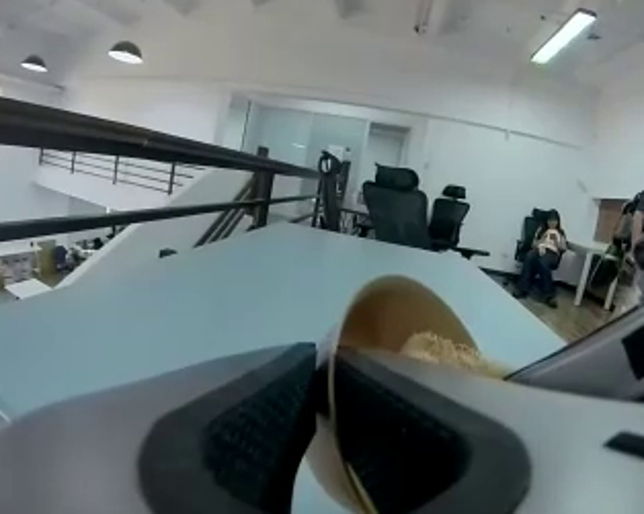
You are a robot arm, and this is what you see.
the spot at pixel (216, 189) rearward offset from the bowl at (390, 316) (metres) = 3.52
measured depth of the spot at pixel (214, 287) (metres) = 0.54
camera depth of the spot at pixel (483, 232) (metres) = 4.84
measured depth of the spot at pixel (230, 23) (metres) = 4.48
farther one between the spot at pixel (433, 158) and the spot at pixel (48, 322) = spot at pixel (433, 158)
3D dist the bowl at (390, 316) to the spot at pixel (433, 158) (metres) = 5.16
